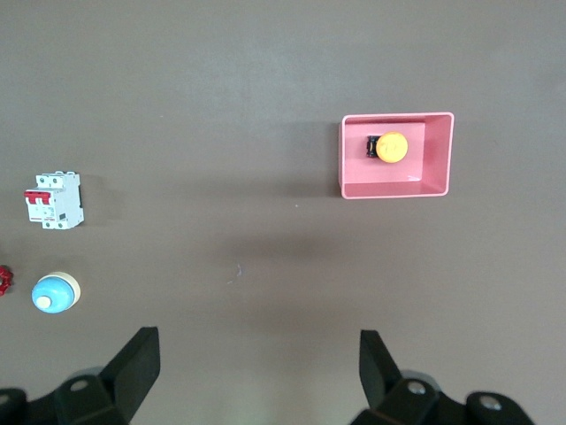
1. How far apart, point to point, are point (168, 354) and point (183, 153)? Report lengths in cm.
~34.9 centimeters
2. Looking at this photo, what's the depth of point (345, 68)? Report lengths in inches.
~19.1 inches
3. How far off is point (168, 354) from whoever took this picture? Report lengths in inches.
~23.3 inches
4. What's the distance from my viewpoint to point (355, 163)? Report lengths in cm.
~51.4 centimeters
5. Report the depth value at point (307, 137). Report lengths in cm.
~50.7 centimeters
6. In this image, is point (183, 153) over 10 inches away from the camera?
yes
